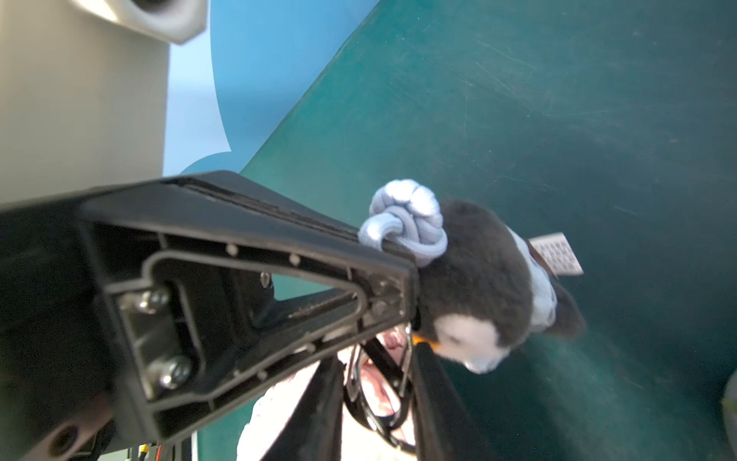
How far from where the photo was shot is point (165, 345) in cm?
6.7

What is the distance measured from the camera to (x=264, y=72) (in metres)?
0.409

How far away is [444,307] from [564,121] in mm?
193

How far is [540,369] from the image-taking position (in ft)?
0.520

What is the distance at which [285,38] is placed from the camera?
39.3 cm

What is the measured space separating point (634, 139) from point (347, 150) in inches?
10.17

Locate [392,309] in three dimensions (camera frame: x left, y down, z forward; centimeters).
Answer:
(-0.7, 2.5, 7.6)

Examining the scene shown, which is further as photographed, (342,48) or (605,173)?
(342,48)

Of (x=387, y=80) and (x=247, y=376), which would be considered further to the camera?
(x=387, y=80)

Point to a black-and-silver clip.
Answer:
[355, 407]

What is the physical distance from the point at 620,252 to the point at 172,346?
0.732ft

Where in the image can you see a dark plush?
[478, 275]

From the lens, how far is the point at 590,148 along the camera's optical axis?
183 millimetres

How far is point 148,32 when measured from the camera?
0.066 metres

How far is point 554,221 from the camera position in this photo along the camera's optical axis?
180mm

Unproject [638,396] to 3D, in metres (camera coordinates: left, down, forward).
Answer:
(-0.141, 0.086, 0.134)

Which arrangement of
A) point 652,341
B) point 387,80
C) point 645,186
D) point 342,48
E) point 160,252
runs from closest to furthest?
point 160,252
point 652,341
point 645,186
point 387,80
point 342,48

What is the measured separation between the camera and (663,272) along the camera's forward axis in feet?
0.472

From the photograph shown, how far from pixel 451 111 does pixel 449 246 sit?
0.204 meters
